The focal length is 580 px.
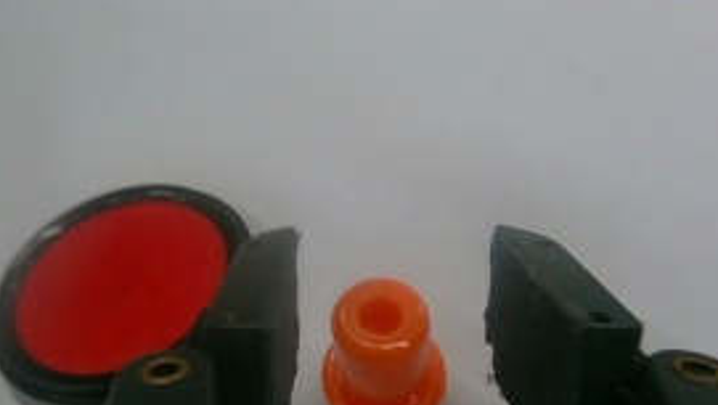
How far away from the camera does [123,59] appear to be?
24.6cm

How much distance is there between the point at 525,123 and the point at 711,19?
9.5 centimetres

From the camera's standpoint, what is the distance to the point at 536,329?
0.265ft

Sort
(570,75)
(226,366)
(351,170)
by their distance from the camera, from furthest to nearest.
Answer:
(570,75), (351,170), (226,366)

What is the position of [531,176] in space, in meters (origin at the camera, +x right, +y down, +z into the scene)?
(0.052, -0.008, 0.176)

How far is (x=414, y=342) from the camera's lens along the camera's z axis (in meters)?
0.106

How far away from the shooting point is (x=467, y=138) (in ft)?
0.624

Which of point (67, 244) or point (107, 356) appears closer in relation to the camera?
point (107, 356)

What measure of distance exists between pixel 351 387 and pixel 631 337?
0.203ft

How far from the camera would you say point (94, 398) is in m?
0.123

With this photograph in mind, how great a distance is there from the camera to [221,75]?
9.07 inches

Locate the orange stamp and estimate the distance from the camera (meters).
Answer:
[385, 363], 0.105 meters

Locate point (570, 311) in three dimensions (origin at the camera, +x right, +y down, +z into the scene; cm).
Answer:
(2.6, 1.4, 7.1)

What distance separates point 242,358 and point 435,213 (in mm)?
105

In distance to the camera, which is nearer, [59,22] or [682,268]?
[682,268]

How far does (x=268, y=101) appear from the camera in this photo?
21.4cm

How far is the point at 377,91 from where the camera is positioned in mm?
213

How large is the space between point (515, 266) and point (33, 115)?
20.8 cm
